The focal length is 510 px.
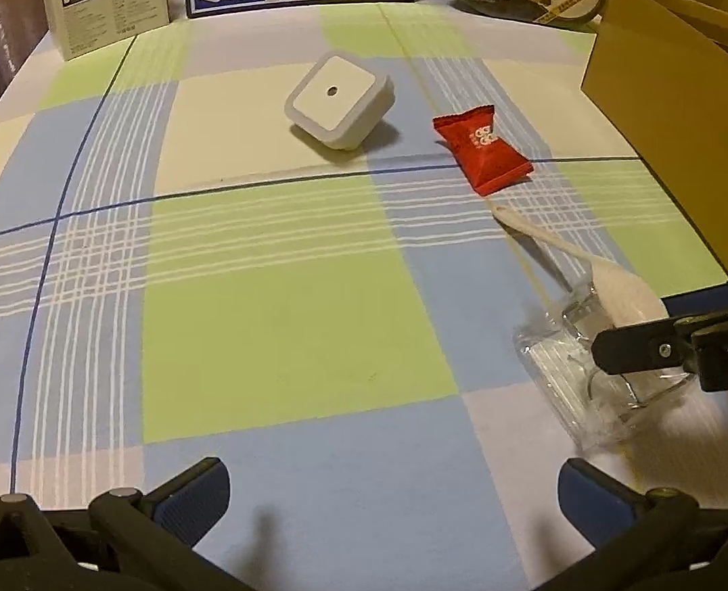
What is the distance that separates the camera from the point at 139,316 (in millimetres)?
249

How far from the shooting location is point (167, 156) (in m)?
0.34

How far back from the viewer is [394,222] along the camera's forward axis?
302 mm

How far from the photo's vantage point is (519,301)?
267mm

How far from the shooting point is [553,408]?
8.79 inches

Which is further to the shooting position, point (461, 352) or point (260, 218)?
point (260, 218)

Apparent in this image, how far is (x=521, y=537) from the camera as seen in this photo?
0.18m

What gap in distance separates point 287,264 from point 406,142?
0.471 feet

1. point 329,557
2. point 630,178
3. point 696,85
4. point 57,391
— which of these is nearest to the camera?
point 329,557

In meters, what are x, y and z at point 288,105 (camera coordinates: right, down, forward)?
(-0.055, -0.136, 0.341)

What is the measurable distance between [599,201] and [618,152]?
0.08 meters

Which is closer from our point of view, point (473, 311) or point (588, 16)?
point (473, 311)

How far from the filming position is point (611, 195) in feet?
1.11

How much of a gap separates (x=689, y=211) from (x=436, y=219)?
206mm

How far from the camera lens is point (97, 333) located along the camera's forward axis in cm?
24.1

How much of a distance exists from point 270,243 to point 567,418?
7.29 inches

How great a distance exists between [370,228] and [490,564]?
0.20 m

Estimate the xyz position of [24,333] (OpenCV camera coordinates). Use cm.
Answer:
(-19.2, 1.6, 23.7)

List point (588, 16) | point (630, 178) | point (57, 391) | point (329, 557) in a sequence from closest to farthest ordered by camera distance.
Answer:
point (329, 557), point (57, 391), point (630, 178), point (588, 16)

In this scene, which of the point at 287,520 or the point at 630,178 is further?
the point at 630,178

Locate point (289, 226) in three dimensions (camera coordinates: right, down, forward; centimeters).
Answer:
(-4.4, -4.1, 29.5)

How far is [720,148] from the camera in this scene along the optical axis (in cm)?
27.9

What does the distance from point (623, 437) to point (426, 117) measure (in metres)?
0.28
